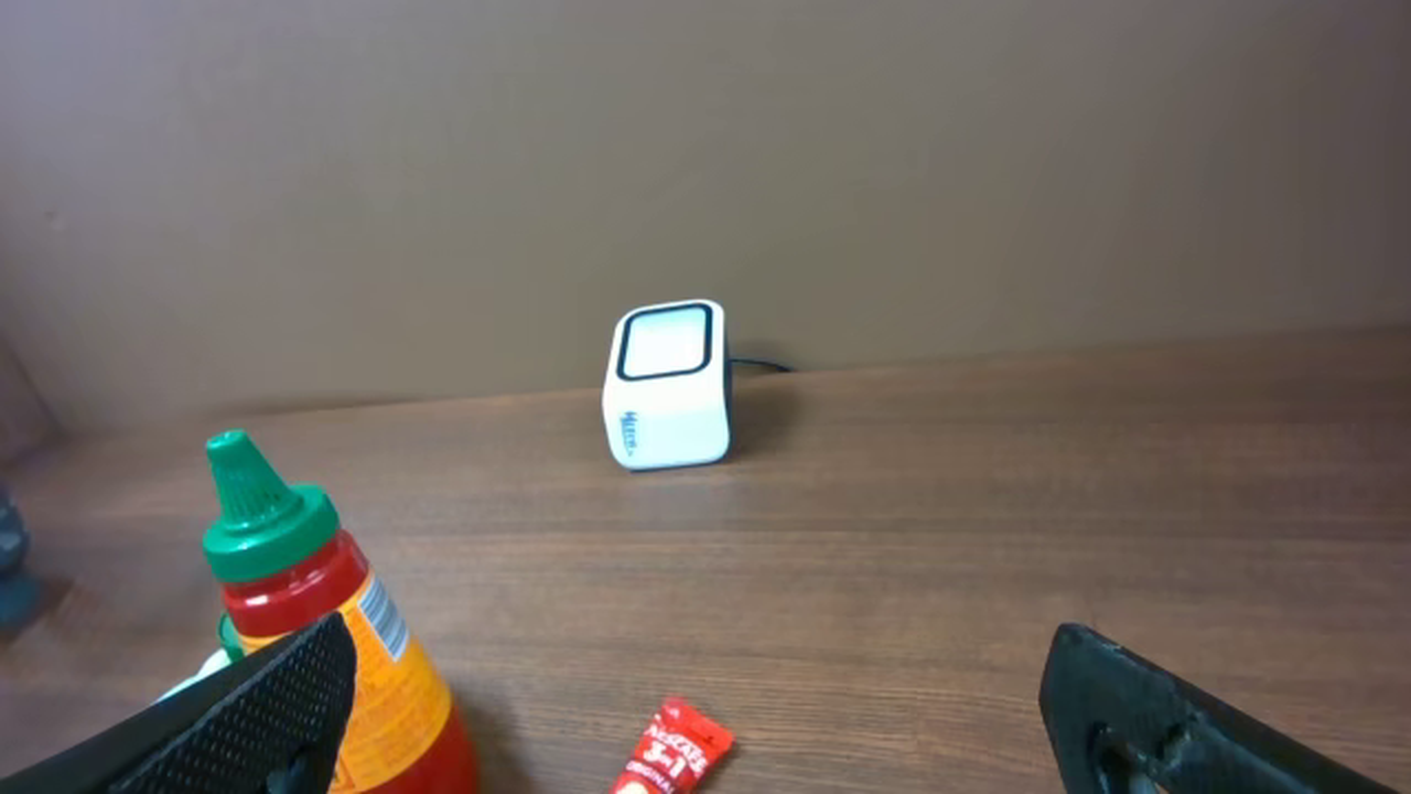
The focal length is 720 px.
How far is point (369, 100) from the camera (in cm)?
61.5
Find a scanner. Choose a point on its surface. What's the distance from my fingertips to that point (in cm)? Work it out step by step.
Where the fingertips would meet: at (697, 657), depth ≈ 9.5 cm
Scanner: at (666, 387), depth ≈ 50.8 cm
Ahead = object depth - fingertip depth = 50.8 - 9.5 = 41.3 cm
Right of the fingertips ≈ -2.2 cm
Down from the fingertips ≈ -4.0 cm
Total distance = sqrt(ahead^2 + right^2 + down^2) = sqrt(41.3^2 + (-2.2)^2 + (-4.0)^2) = 41.6 cm
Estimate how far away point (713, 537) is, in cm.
43.9
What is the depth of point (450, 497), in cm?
54.8
